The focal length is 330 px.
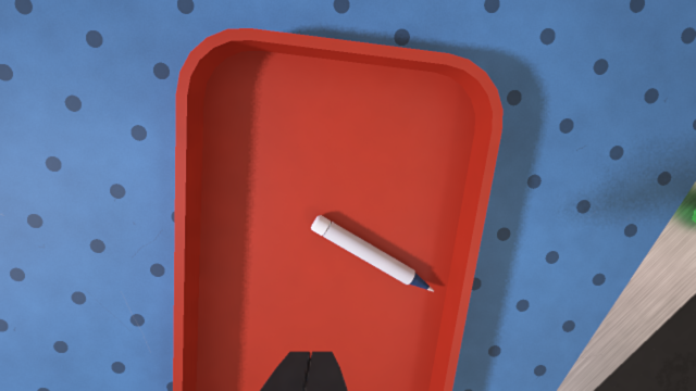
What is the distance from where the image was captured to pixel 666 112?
0.202m

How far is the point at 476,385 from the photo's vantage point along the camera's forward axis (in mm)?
234

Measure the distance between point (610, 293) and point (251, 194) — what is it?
24.8cm

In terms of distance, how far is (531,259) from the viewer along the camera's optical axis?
0.217 metres

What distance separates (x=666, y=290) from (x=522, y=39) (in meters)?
0.199

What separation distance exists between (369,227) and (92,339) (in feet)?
0.637

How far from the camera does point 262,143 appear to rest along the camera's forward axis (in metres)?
0.193

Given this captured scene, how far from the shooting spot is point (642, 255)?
0.220 meters

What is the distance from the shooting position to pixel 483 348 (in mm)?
228

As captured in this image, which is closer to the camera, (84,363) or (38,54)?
(38,54)

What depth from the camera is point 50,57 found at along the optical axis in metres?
0.182

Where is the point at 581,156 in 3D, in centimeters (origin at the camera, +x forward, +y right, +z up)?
(20.5, 14.5, 2.4)

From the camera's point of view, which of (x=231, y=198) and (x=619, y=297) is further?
(x=619, y=297)

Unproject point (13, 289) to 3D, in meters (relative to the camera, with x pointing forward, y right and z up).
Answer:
(0.206, -0.209, -0.059)

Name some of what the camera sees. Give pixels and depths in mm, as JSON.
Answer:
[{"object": "pen", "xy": [368, 252], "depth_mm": 197}, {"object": "tray", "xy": [346, 165], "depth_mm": 197}]

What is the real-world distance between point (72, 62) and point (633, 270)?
1.211 ft

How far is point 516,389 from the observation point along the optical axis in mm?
236

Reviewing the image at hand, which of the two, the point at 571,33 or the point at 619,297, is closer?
the point at 571,33
